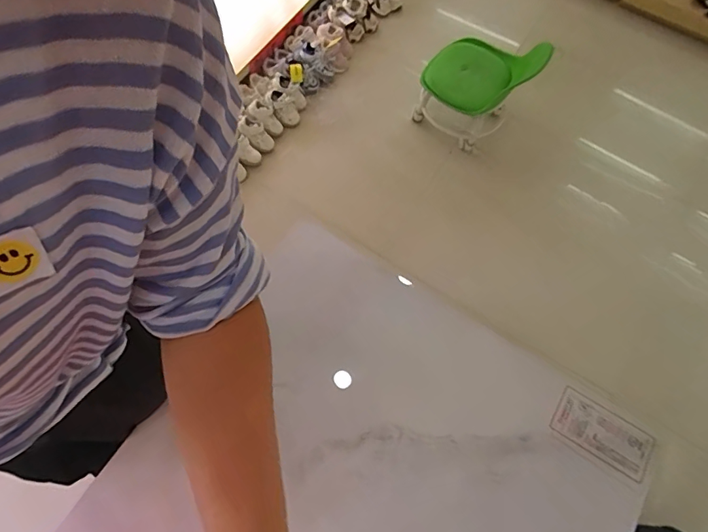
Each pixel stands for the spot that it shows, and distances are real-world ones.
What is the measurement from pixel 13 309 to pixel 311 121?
1671mm

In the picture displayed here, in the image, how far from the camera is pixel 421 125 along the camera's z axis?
5.882ft

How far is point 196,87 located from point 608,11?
8.989ft

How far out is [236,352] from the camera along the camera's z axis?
30.7 cm

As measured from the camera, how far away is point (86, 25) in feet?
0.542

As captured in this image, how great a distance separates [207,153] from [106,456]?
2.200ft

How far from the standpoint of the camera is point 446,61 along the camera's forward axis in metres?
1.551

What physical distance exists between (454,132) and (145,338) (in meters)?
1.457

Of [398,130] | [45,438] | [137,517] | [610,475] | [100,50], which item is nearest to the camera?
[100,50]

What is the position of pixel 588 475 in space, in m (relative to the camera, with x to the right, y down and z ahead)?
(0.343, 0.312, 0.714)

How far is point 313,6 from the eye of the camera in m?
1.874

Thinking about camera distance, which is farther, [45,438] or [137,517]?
[137,517]

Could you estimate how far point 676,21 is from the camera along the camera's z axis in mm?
1975

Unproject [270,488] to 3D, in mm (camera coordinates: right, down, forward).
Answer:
(-48, 126, 252)

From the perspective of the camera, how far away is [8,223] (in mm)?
187

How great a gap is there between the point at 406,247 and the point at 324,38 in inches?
33.98

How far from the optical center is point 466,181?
1.727m

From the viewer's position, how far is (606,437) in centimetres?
75.4

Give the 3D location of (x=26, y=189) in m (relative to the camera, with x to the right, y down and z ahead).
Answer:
(-0.143, -0.033, 0.186)

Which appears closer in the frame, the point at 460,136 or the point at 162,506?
the point at 162,506

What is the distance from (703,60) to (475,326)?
1.918 metres

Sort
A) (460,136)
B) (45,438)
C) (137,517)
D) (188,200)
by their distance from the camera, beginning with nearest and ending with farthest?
(188,200)
(45,438)
(137,517)
(460,136)

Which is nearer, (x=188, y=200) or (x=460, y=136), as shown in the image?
(x=188, y=200)
